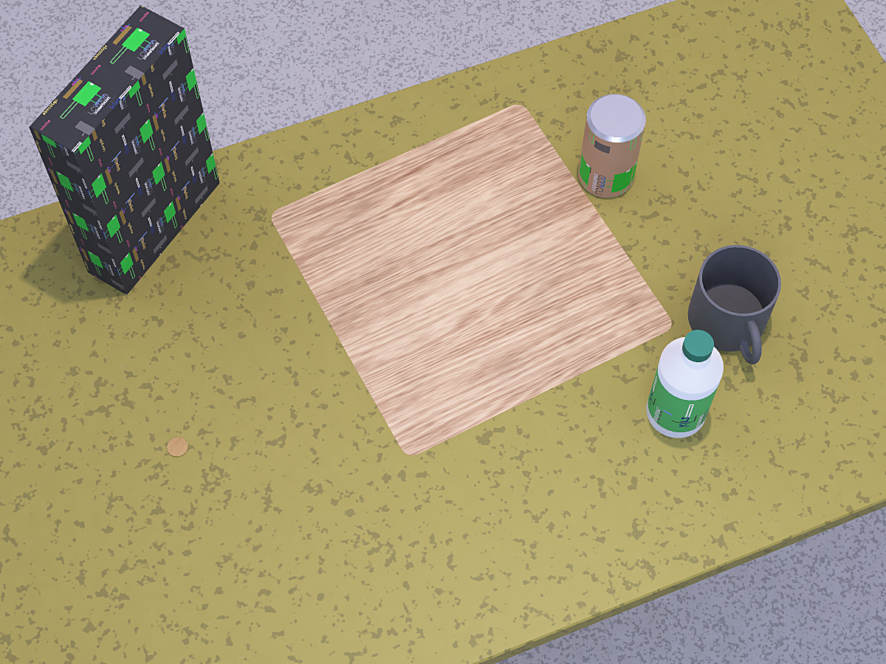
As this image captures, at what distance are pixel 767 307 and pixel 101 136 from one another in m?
0.71

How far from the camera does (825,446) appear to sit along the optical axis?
165.3cm

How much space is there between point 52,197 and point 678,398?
1.46m

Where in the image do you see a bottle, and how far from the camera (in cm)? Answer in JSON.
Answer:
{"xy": [684, 385], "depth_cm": 155.3}

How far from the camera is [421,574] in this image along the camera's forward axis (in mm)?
1585

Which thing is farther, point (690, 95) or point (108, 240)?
point (690, 95)

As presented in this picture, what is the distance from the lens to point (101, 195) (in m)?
1.57

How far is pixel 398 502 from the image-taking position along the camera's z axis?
63.83 inches

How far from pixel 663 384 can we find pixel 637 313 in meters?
0.17

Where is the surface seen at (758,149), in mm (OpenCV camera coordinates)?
(378, -219, 1831)

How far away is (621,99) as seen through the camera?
1714 mm

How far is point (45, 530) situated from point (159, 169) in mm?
402

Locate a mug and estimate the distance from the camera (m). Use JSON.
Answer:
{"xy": [735, 291], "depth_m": 1.736}

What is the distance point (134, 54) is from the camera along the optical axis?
1.53 meters

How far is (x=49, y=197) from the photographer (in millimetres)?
2663

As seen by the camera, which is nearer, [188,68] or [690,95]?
[188,68]

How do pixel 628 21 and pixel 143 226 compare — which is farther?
pixel 628 21

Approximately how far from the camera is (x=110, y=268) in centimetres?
169.1

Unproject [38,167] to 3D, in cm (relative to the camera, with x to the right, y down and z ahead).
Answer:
(-71.1, -29.0, 269.2)
